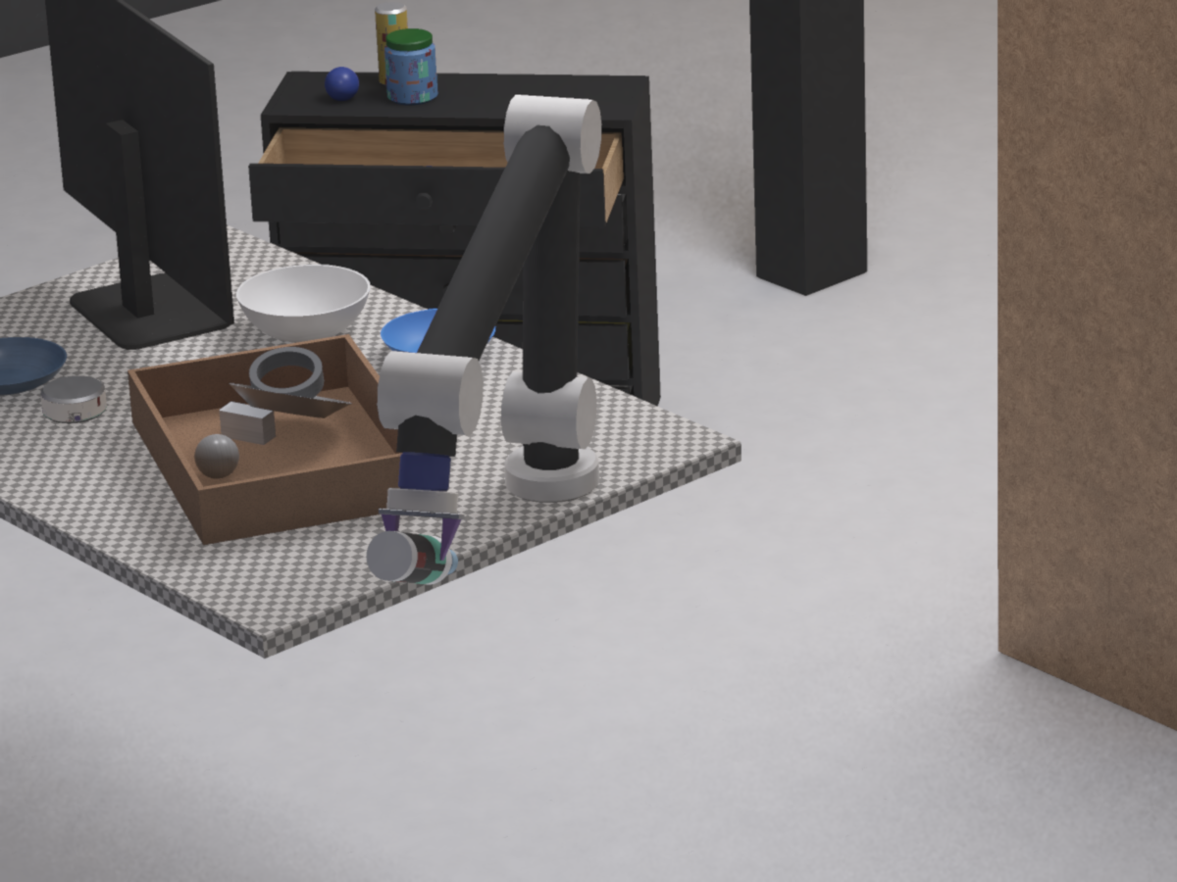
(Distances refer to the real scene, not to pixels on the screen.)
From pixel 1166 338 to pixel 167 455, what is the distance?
4.819 feet

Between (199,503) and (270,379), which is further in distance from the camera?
(270,379)

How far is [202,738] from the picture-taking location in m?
6.379

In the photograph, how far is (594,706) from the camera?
6.422 m

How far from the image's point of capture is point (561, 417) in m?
5.359

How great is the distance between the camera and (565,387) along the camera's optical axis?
17.617 feet

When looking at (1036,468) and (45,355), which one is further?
(1036,468)

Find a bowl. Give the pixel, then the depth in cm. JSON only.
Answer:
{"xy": [303, 301], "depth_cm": 598.4}

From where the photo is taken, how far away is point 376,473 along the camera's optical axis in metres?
5.366

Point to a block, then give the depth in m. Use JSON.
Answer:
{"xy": [247, 423], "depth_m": 5.586}

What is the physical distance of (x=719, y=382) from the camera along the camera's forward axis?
7487 millimetres

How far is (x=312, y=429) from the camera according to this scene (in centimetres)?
562.5

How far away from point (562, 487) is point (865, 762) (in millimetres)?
1029

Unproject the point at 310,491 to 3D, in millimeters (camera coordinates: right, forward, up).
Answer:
(-344, 5347, -62)

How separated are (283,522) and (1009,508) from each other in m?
1.452

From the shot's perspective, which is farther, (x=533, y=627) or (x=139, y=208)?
(x=533, y=627)

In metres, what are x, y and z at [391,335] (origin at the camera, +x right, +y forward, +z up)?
(-0.266, 5.850, 0.143)

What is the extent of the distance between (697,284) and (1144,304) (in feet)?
6.327

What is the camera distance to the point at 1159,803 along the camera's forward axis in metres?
6.091
